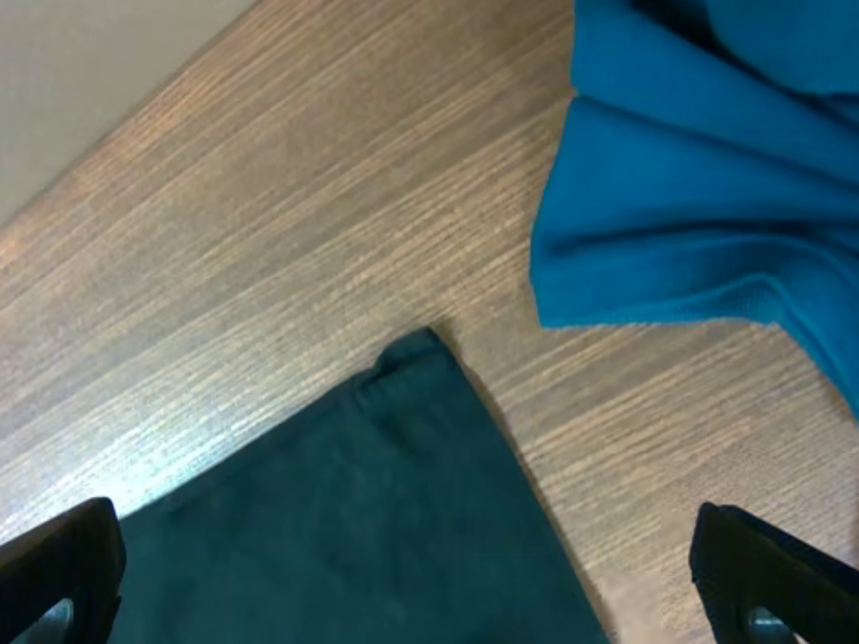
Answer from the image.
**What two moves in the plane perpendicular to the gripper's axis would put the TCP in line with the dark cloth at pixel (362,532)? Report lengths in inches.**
Go 1.0 inches to the left and 4.9 inches down.

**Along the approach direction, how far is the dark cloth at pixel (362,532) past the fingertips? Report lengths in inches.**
4.9 inches in the pointing direction.

